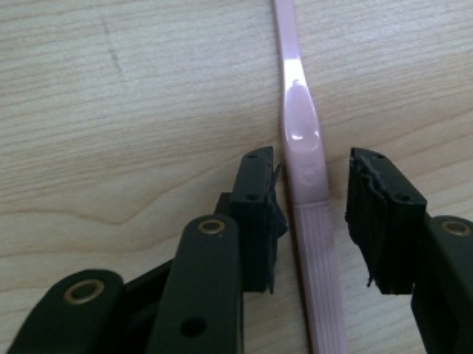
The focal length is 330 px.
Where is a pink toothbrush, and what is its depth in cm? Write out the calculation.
Pixel: (302, 153)
Endpoints: (288, 173), (326, 168)
Size in the image = sqrt((326 - 288)**2 + (173 - 168)**2) = 38 px
Physical size ~ 1.1 cm
Distance = focal length * physical size / size in the image = 330 * 1.1 / 38 = 9.6 cm
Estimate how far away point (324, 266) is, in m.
0.10
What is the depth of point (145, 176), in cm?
10.6
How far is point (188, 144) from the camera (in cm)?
10.6
